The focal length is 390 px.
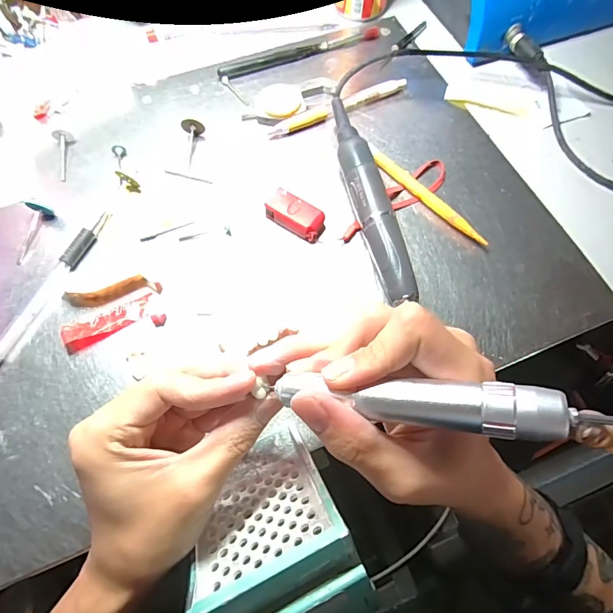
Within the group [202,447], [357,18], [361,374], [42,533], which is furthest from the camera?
[357,18]

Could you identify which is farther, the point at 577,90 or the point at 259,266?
the point at 577,90

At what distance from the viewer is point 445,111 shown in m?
0.359

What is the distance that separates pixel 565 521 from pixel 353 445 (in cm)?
19.0

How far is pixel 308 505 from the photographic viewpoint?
19.8 cm

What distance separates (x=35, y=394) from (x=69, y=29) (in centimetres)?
35.4

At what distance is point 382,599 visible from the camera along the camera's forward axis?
0.307 meters

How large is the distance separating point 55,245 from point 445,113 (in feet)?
1.142

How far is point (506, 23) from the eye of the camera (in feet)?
1.202

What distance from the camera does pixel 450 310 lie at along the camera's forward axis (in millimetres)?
281

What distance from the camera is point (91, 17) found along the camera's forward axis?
39.0 cm

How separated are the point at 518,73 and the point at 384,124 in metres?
0.160

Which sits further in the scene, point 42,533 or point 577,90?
point 577,90

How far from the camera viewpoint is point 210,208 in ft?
1.031

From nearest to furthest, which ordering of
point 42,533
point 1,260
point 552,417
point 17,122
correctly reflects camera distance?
point 552,417 < point 42,533 < point 1,260 < point 17,122

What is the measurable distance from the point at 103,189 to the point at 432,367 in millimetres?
297

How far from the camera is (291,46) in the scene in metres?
0.395

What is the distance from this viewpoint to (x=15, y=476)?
23.5cm

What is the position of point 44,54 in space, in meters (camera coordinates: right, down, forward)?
(-0.247, -0.237, 0.370)

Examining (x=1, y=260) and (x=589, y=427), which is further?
(x=1, y=260)

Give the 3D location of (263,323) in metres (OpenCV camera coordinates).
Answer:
(-0.030, 0.012, 0.276)

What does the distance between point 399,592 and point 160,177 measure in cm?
38.5

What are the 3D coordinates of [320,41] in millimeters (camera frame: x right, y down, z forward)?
(15, -272, 404)
